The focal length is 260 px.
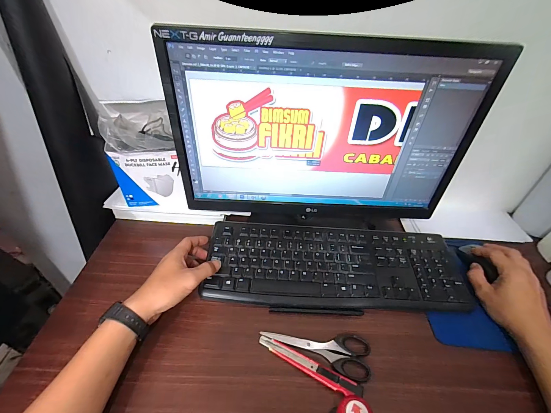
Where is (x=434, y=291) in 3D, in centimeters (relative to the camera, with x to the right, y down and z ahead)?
(26.1, 14.0, 42.3)

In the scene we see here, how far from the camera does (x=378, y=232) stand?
0.496 meters

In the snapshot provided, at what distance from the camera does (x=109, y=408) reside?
1.007ft

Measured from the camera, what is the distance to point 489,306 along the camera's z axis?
0.407 m

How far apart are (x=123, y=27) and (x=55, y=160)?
0.254 metres

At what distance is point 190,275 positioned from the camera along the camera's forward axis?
36.9cm

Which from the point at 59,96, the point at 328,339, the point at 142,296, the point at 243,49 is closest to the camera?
the point at 243,49

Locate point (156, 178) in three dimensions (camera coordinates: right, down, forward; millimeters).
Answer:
(-213, -50, 459)

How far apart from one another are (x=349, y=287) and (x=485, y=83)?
33.7cm

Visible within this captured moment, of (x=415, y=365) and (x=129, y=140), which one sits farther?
(x=129, y=140)

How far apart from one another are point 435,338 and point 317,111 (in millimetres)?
379

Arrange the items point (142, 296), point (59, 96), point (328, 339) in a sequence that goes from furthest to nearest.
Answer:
point (59, 96)
point (328, 339)
point (142, 296)

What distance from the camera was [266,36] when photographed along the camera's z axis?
0.298 m

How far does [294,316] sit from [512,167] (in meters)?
0.571

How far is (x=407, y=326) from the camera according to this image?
39.4 centimetres

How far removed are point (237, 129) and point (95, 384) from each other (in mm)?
345

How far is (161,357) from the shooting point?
35.0 cm

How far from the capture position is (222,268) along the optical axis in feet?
1.426

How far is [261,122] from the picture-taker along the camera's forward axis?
366 mm

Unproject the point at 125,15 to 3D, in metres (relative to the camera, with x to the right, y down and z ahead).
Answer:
(-0.222, -0.284, 0.383)

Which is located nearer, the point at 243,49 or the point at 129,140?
the point at 243,49

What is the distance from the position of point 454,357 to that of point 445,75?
1.272 ft

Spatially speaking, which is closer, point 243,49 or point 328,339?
point 243,49
